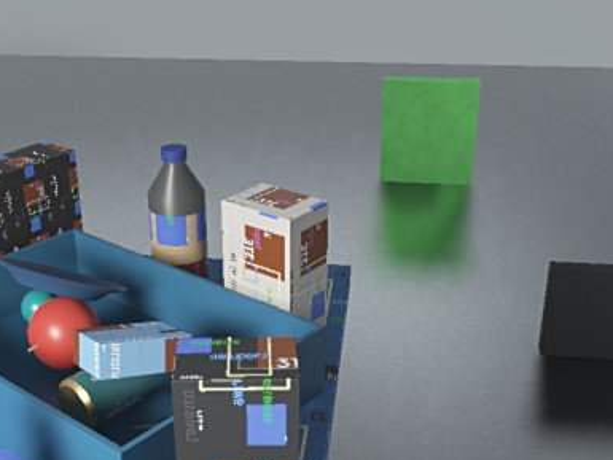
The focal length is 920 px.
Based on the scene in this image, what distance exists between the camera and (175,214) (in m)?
1.05

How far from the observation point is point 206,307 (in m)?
0.98

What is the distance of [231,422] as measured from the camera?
26.36 inches

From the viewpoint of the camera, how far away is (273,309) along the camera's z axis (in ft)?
3.00

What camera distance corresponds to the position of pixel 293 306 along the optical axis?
0.93 metres

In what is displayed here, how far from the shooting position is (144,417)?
0.86 metres

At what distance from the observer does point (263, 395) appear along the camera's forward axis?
0.66 m
